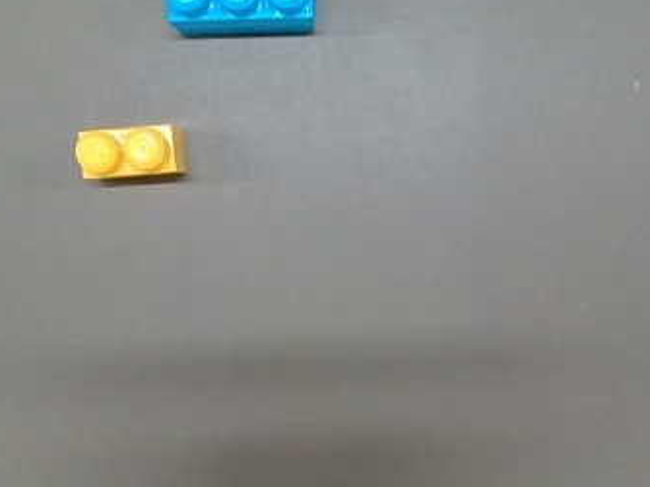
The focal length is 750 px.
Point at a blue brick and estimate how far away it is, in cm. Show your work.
Position in the image: (235, 0)
Edge pixels: (167, 0), (315, 0)
Apparent size = 315 − 167 = 148 px
True size ≈ 9.3 cm
Distance from the camera = focal length × true size / apparent size = 750 × 9.3 / 148 = 47.1 cm
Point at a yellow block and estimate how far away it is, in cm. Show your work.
Position in the image: (107, 152)
Edge pixels: (76, 156), (182, 149)
Apparent size = √((182 − 76)² + (156 − 149)²) = 106 px
True size ≈ 7.0 cm
Distance from the camera = focal length × true size / apparent size = 750 × 7.0 / 106 = 49.5 cm
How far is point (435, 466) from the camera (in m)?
0.570
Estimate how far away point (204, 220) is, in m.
0.541
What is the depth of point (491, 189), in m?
0.537
